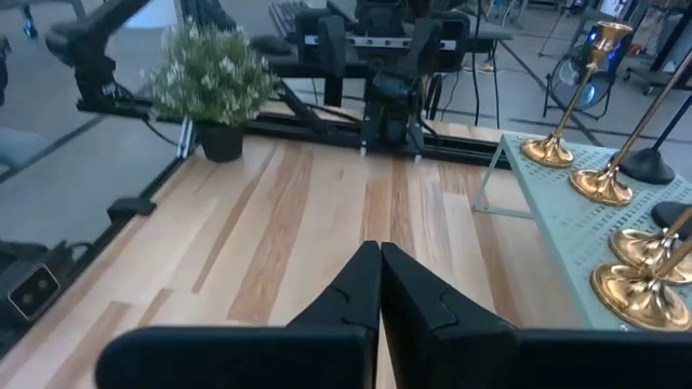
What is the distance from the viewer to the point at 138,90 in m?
0.730

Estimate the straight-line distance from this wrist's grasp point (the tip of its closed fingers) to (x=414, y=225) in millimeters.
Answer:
431

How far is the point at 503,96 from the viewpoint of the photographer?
3.385 metres

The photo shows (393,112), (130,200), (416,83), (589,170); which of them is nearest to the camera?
(589,170)

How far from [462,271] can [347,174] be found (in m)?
0.257

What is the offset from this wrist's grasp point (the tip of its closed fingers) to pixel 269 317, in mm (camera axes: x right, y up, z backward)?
(-95, -115, -278)

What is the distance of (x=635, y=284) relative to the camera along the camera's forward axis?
0.894 ft

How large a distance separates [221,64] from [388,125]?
314mm

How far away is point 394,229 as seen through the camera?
0.519 meters

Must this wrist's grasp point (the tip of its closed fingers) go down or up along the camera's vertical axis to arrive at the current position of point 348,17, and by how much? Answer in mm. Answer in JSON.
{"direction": "up", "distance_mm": 222}

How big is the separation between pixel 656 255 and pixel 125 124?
834 mm

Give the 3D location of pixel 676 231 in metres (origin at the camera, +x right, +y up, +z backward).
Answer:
(0.284, -0.030, -0.300)

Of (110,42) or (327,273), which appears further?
(110,42)

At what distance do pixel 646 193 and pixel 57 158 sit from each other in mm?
864

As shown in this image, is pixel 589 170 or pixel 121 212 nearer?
pixel 589 170

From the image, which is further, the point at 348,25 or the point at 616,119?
the point at 616,119

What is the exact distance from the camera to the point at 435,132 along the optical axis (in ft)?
2.355

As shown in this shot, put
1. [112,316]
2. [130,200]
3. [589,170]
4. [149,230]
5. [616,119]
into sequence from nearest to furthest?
[112,316], [589,170], [149,230], [130,200], [616,119]

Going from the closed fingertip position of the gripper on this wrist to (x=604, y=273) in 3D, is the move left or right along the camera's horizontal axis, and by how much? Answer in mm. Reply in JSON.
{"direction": "right", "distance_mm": 203}

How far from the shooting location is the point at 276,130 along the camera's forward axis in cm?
69.3

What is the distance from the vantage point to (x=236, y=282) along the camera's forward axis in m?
0.418

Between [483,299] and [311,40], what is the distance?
1.233 ft

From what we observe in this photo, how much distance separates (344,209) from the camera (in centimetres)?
54.4

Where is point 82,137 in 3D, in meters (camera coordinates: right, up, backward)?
(-0.489, 0.109, -0.644)

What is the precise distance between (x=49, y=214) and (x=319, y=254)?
38.5 centimetres

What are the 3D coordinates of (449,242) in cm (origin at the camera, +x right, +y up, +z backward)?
(14.9, -6.7, -50.9)

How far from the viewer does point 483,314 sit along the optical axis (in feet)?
0.205
